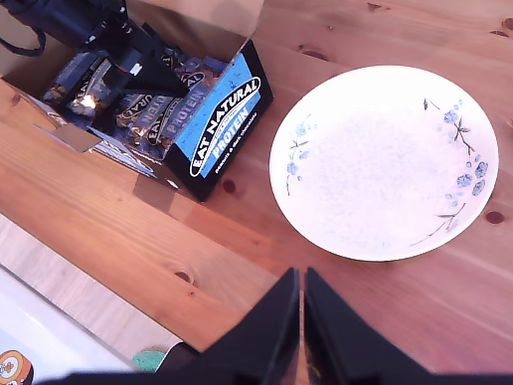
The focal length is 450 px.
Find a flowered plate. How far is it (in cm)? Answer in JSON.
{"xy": [385, 157], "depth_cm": 41.9}
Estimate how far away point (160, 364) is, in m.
0.384
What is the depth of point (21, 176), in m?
0.516
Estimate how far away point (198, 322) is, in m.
0.394
